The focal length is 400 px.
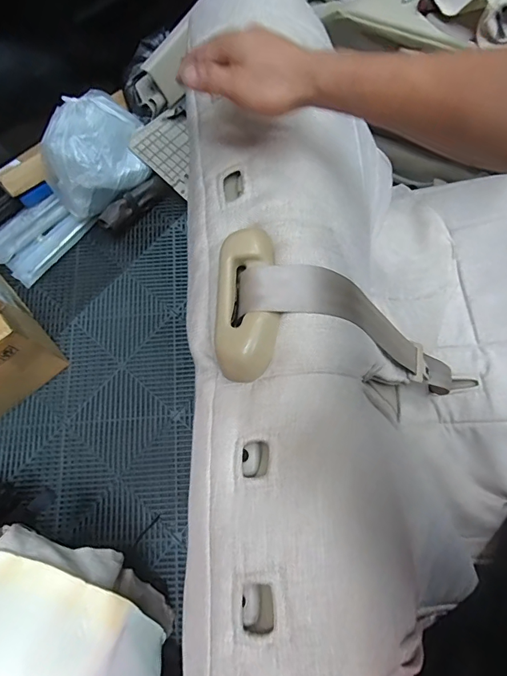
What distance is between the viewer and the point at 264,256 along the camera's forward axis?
15.70 inches

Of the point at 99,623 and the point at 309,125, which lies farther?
the point at 99,623

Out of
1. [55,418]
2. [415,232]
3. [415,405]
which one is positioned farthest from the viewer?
[55,418]

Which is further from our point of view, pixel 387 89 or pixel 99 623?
pixel 99 623

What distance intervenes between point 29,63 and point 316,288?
122.4cm

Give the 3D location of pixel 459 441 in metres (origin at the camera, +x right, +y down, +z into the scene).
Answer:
(0.408, 0.206, 0.792)

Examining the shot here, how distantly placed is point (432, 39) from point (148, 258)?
2.647 ft

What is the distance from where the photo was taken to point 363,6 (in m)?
0.796

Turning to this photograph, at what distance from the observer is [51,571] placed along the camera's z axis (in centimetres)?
59.3

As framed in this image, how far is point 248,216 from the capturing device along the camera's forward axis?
0.430 meters

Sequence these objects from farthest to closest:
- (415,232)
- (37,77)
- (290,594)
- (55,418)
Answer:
1. (37,77)
2. (55,418)
3. (415,232)
4. (290,594)

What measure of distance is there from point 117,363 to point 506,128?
3.109 ft

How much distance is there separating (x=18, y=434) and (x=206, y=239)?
2.796 ft

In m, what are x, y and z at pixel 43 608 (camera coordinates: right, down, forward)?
(-0.299, 0.386, 0.570)

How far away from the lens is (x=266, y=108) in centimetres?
36.2

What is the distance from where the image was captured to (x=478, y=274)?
2.884 ft

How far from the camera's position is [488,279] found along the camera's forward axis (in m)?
0.871

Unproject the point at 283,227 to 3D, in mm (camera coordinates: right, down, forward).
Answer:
(31, -114, 411)

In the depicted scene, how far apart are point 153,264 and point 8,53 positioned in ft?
2.269

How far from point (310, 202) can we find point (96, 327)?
0.817 meters

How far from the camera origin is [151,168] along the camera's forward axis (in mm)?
1097

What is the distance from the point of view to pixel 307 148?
445mm

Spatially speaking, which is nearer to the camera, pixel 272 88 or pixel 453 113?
pixel 453 113
